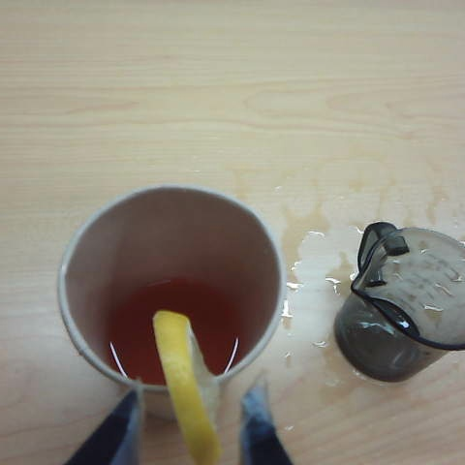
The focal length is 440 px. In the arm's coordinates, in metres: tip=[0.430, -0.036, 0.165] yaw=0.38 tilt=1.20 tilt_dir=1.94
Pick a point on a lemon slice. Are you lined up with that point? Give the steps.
Lemon slice: pixel (191, 383)
Spot straight below the gripper: (190, 428)
Error right in the image ≈ 0.000 m
Error up in the image ≈ 0.010 m
Image right, in the arm's axes = (cos(yaw), sin(yaw)) = (cos(0.38), sin(0.38)) = (0.929, 0.371)
Image up, in the arm's axes = (-sin(yaw), cos(yaw)) = (-0.371, 0.929)
Move = error right · image right + error up · image up = 0.000 · (0.929, 0.371) + 0.010 · (-0.371, 0.929) = (-0.004, 0.009) m
Target = tip + move = (0.430, -0.036) + (-0.004, 0.009) = (0.426, -0.027) m
Distance to move = √((-0.004)² + 0.009²) = 0.010 m
Lined up (within 0.02 m)? 0.010 < 0.02, so yes
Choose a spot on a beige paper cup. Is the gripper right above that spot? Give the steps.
Beige paper cup: pixel (159, 232)
Spot straight below the gripper: (190, 428)
Error right in the image ≈ -0.019 m
Error up in the image ≈ 0.081 m
Image right, in the arm's axes = (cos(yaw), sin(yaw)) = (cos(0.38), sin(0.38)) = (0.929, 0.371)
Image up, in the arm's axes = (-sin(yaw), cos(yaw)) = (-0.371, 0.929)
Move = error right · image right + error up · image up = -0.019 · (0.929, 0.371) + 0.081 · (-0.371, 0.929) = (-0.048, 0.068) m
Target = tip + move = (0.430, -0.036) + (-0.048, 0.068) = (0.382, 0.032) m
Distance to move = √((-0.048)² + 0.068²) = 0.083 m
Lined up (within 0.02 m)? 0.083 ≥ 0.02, so no
